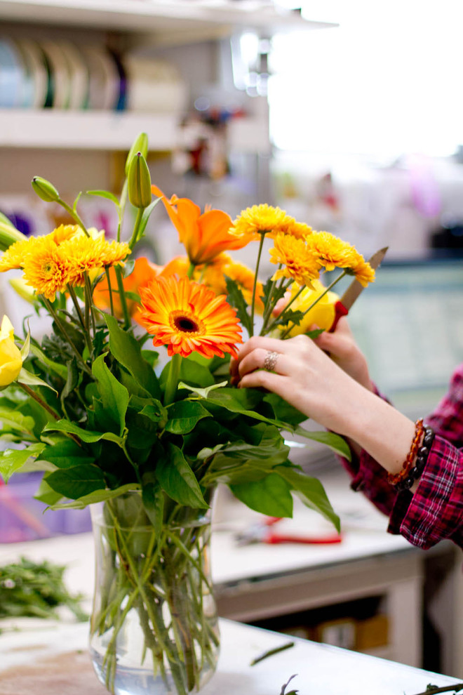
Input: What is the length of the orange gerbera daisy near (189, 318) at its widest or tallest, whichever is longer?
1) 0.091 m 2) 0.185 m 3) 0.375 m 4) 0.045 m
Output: 1
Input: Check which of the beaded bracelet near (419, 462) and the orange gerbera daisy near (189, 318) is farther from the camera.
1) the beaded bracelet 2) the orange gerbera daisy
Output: 1
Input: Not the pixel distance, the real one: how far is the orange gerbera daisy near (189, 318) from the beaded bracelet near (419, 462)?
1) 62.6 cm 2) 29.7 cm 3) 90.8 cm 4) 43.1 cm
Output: 2
